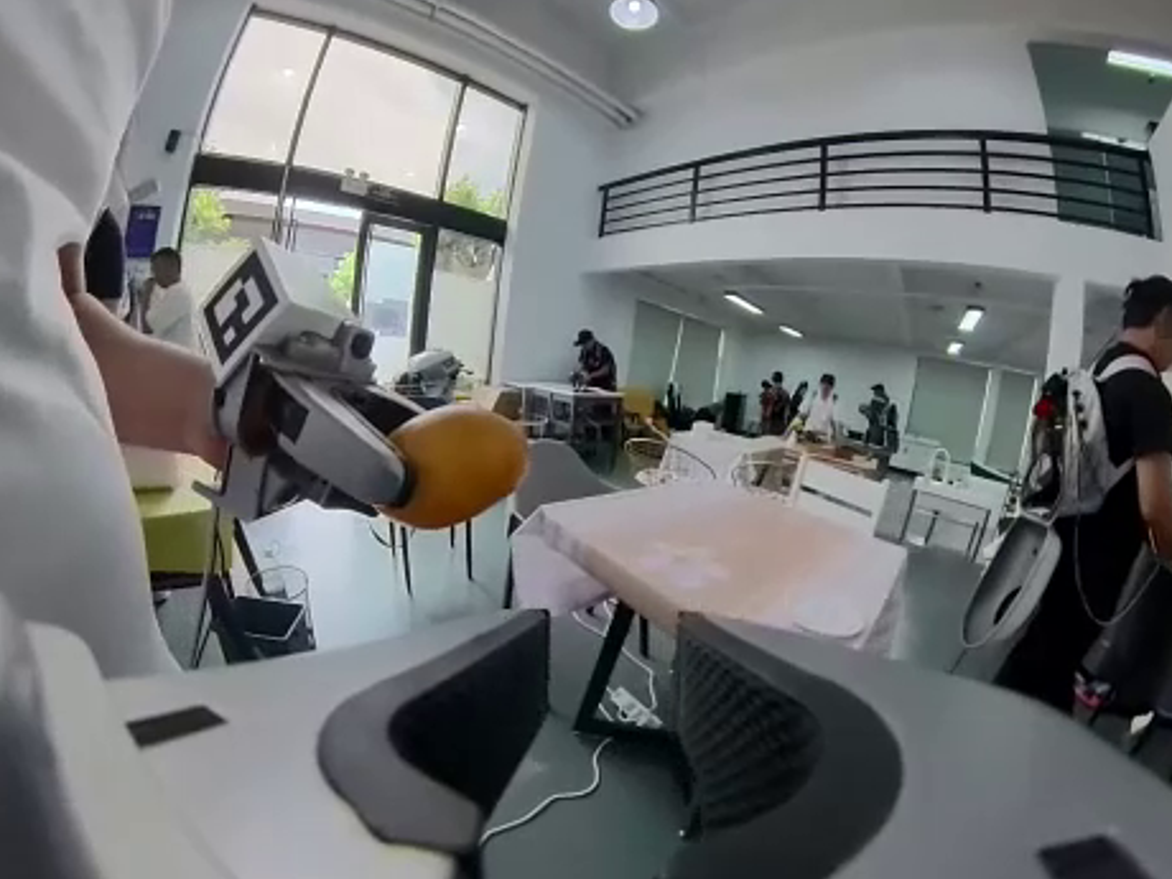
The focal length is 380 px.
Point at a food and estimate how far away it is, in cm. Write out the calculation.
Position in the image: (452, 464)
Edge pixels: (457, 403), (457, 523)
Apparent span = 523 - 403 = 120 px
Actual span ≈ 6.4 cm
Distance from the camera = focal length * actual span / apparent span = 380 * 6.4 / 120 = 20.3 cm
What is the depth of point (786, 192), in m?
3.46
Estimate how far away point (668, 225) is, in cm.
438.5
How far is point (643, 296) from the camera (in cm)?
627.9
